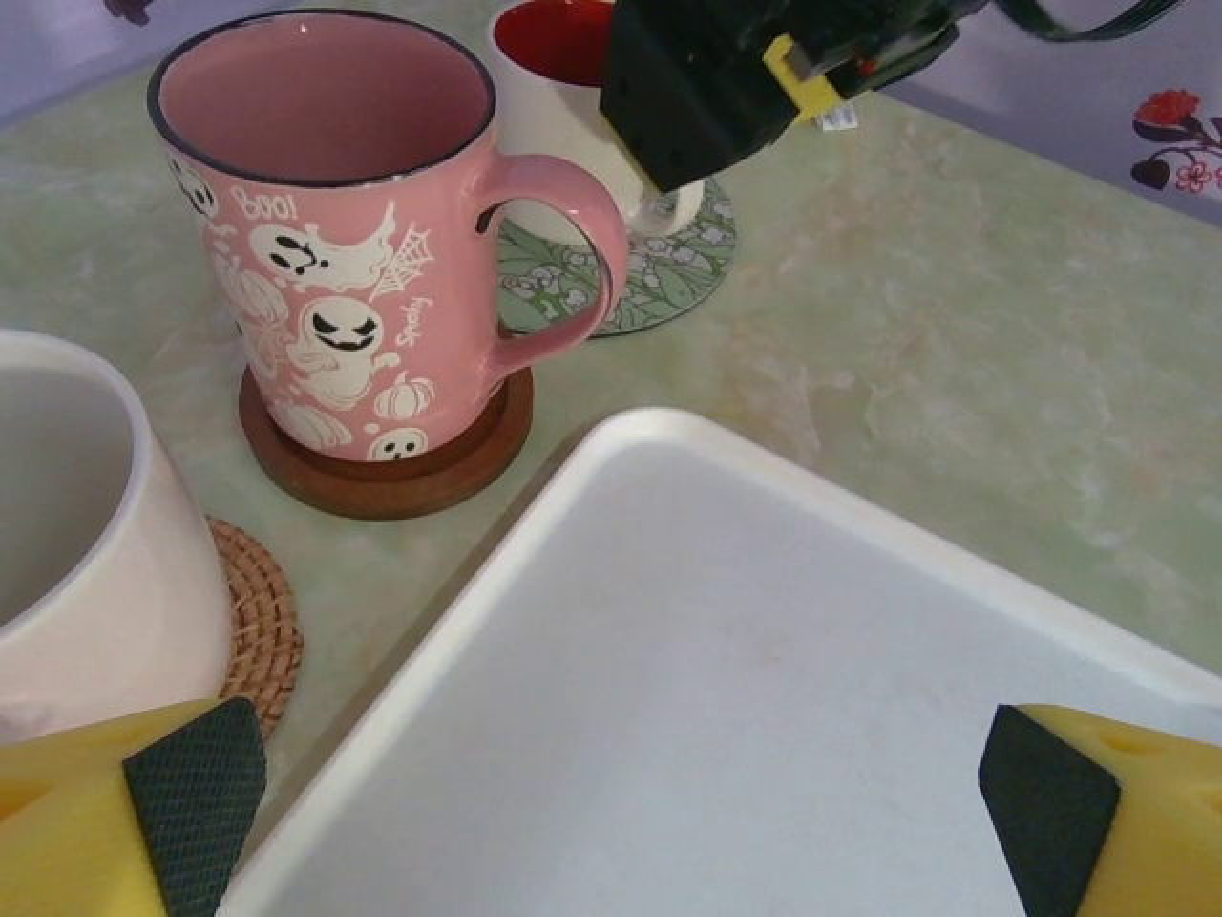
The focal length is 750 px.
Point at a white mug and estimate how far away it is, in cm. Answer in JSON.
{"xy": [77, 535], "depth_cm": 19.7}
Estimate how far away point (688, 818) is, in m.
0.217
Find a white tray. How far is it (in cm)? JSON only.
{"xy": [764, 669], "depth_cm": 24.6}
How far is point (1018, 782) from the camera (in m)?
0.086
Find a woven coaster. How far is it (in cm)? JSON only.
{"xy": [256, 612], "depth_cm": 23.6}
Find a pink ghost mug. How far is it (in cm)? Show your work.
Location: (344, 287)
Edge pixels: (220, 280), (536, 154)
Span in the image = √((536 − 220)² + (280 − 154)²) = 340 px
Physical span ≈ 9.4 cm
Distance = focal length × physical span ÷ span in the image = 750 × 9.4 ÷ 340 = 20.7 cm
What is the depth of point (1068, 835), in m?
0.077
